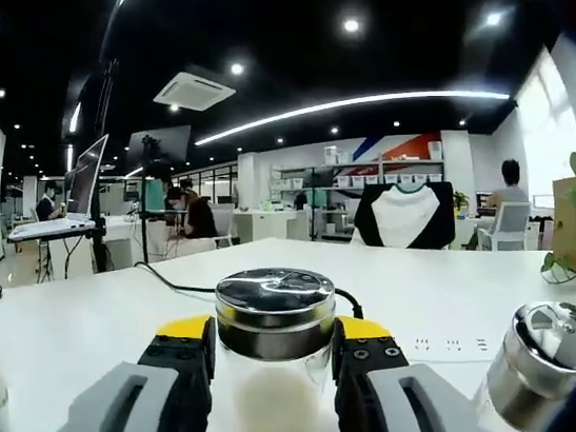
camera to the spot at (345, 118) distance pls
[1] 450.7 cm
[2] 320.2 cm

1

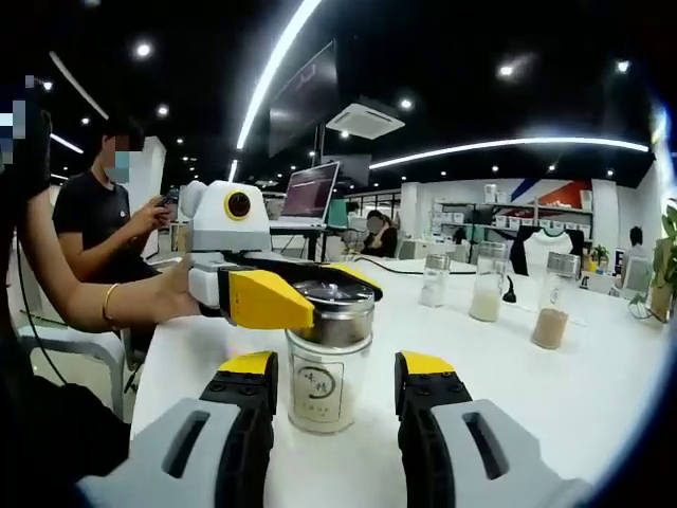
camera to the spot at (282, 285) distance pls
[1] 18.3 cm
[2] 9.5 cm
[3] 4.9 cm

2

